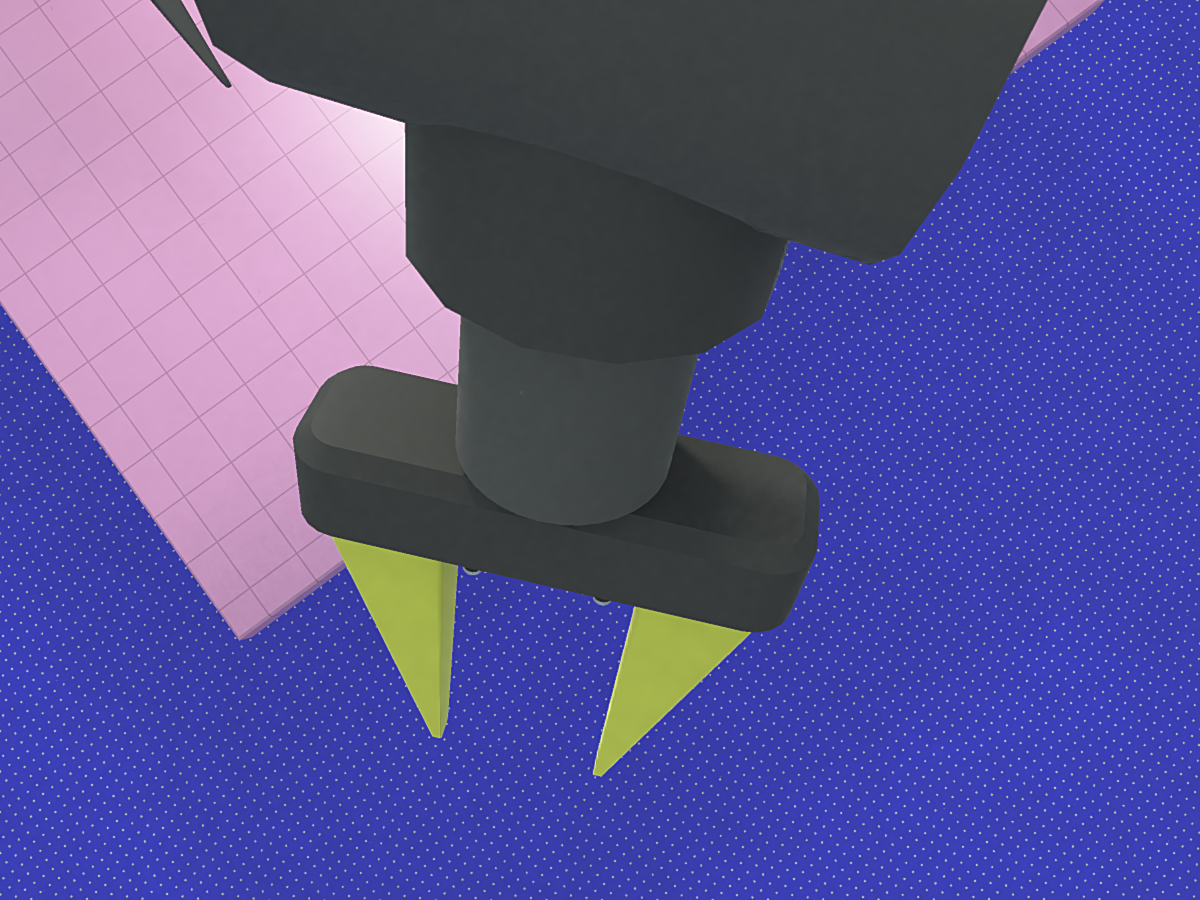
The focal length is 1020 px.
Is the surface at x=931, y=125 out past 0.3 metres from the camera?
[a] No
[b] Yes
[a] No
How far from the camera would you say the surface at x=723, y=665 is?
[a] 0.65 metres
[b] 2.80 metres
[c] 1.35 metres
[d] 5.79 metres
[c] 1.35 metres
How far back from the lens is the surface at x=323, y=496?
[a] 0.24 metres
[b] 0.12 metres
[a] 0.24 metres
Tell me how far into the scene the surface at x=612, y=387 sits, measured from the camera.
[a] 0.13 metres
[b] 0.08 metres
[c] 0.20 metres
[c] 0.20 metres
depth of the surface at x=845, y=498
[a] 0.29 metres
[b] 0.13 metres
[c] 0.63 metres
[d] 1.37 metres
[d] 1.37 metres
Estimate how far from the lens the surface at x=1190, y=668 is.
[a] 0.18 metres
[b] 1.36 metres
[c] 0.36 metres
[d] 0.69 metres
[b] 1.36 metres
Tell me the distance from the camera to the surface at x=1170, y=640.
[a] 1.36 metres
[b] 2.91 metres
[c] 0.63 metres
[a] 1.36 metres
